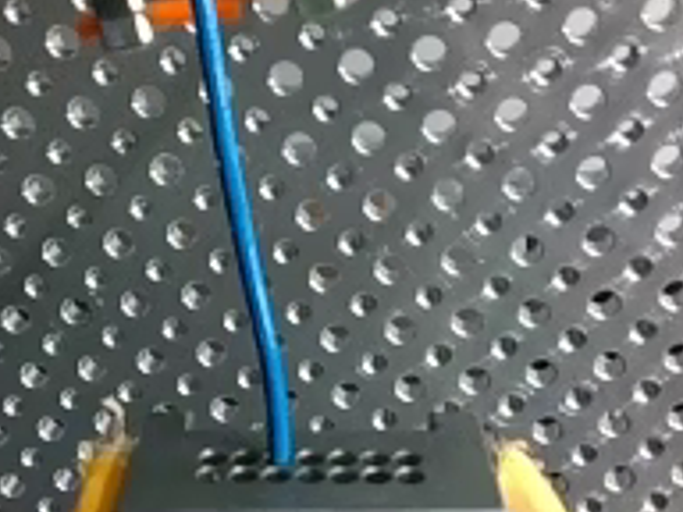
Q: Estimate how far from the lens point (x=553, y=158) is. I need it in cm. No need to be exact.
A: 31 centimetres
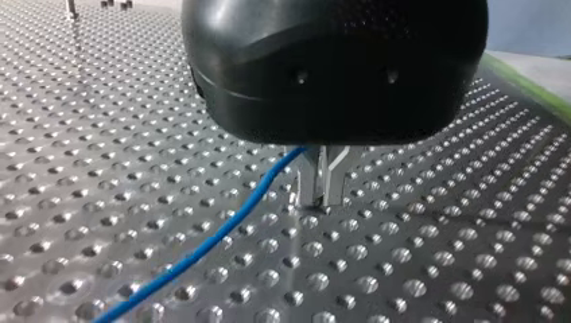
Q: Estimate how far from the lens point (x=485, y=182) is. I need it in cm. No need to be exact.
A: 26 centimetres
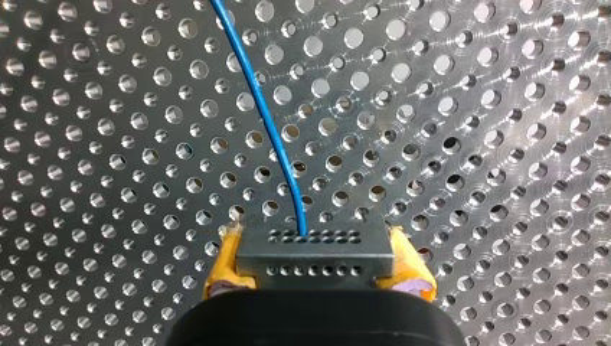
Q: Estimate how far from the lens point (x=503, y=28) is. I need it in cm. No need to be exact.
A: 20 centimetres
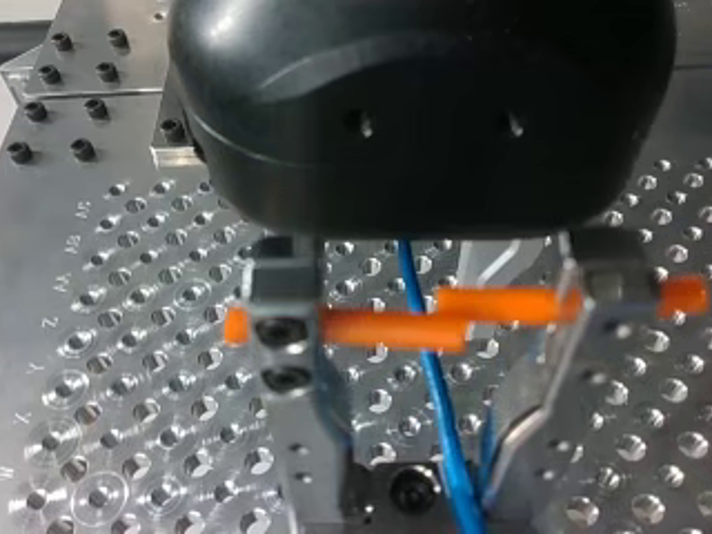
Q: Estimate how far from the lens point (x=32, y=143) is. I need it in cm. No need to be exact.
A: 32 centimetres
